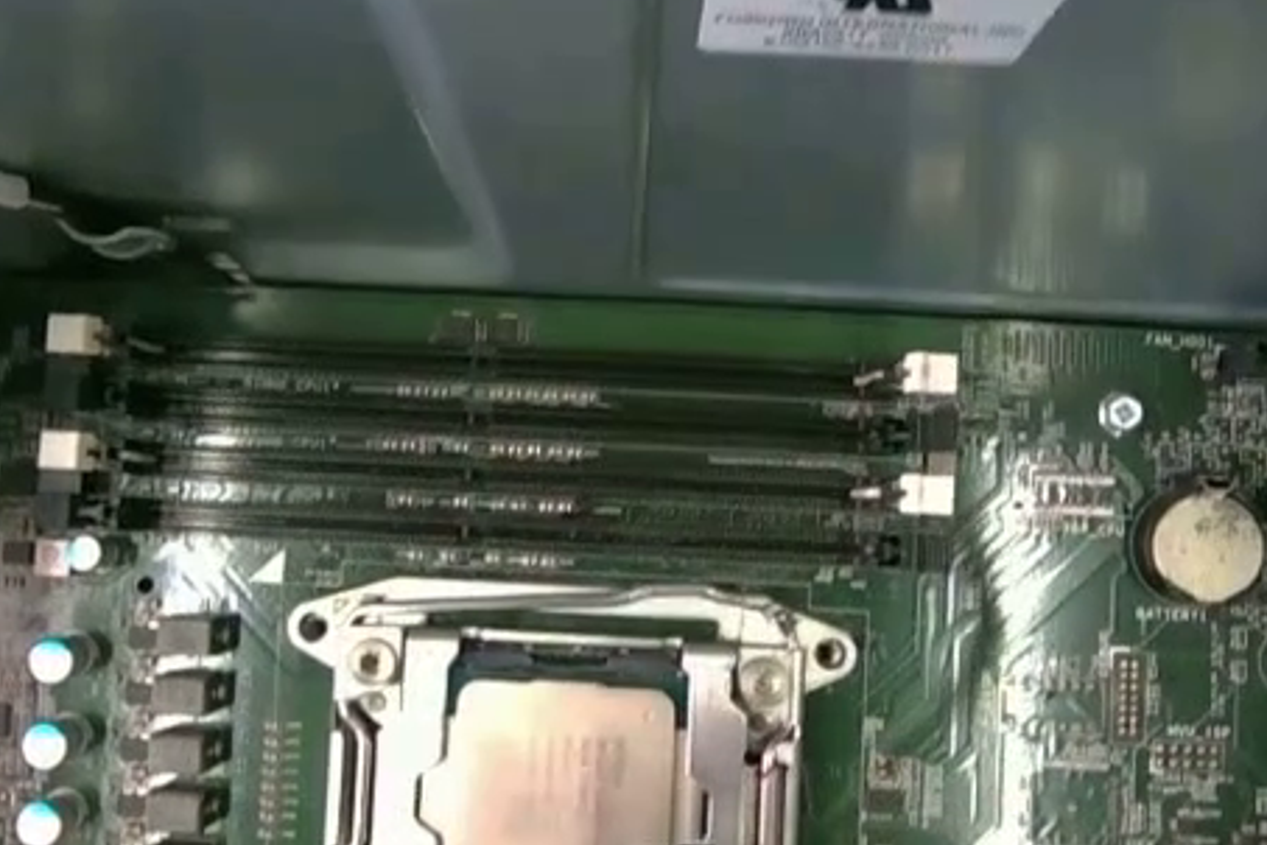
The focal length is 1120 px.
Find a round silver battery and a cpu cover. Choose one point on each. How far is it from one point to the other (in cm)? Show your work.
Round silver battery: pixel (1195, 538), depth ≈ 19.7 cm
Cpu cover: pixel (376, 742), depth ≈ 19.7 cm
Offset in the image plane ≈ 15.0 cm
Depth offset = 19.7 - 19.7 = 0.0 cm
Distance = √(offset in the image plane² + depth offset²) = √(15.0² + 0.0²) = 15.0 cm
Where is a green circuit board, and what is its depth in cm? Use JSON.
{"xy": [1083, 714], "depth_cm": 20.1}
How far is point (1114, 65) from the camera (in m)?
0.104
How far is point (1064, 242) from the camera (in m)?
0.163
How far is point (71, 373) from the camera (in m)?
0.190
